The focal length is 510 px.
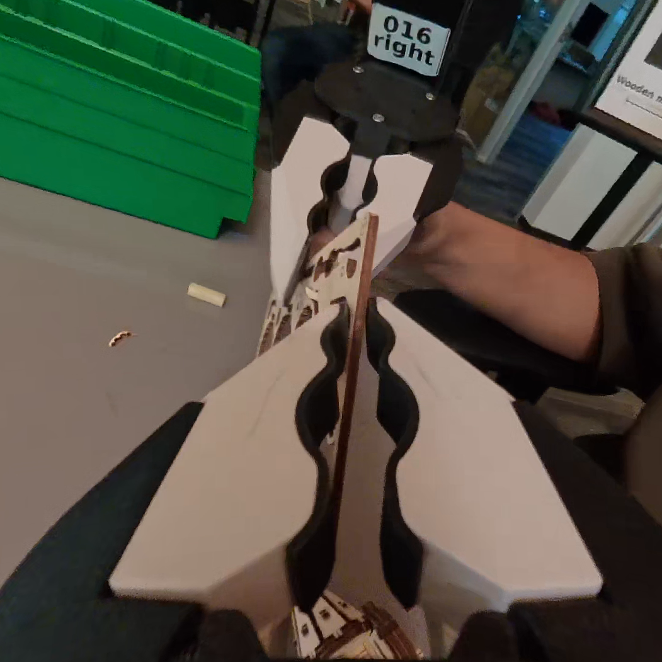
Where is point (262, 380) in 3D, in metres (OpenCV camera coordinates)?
(-0.013, 0.010, 0.102)

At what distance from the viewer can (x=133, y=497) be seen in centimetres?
7.7

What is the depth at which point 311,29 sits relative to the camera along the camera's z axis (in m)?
1.774

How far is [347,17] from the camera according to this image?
190.8 centimetres

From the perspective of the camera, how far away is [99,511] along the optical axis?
0.075 meters

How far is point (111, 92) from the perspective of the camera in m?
0.346

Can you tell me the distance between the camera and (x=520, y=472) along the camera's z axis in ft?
0.255

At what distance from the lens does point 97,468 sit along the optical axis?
252mm

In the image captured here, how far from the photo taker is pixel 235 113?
54.4cm

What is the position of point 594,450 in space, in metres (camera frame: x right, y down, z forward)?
(0.188, 0.086, 0.343)

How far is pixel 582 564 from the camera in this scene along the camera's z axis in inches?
2.49
